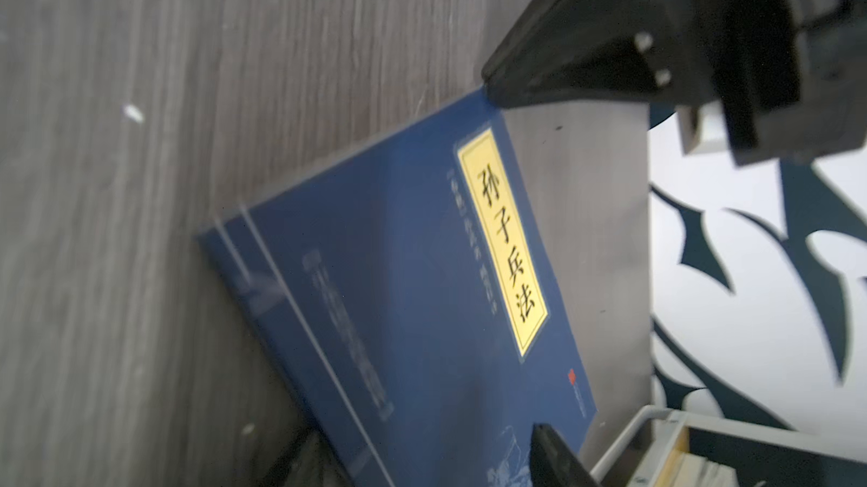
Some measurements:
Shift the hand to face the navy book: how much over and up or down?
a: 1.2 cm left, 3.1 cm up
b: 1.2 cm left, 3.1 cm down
a
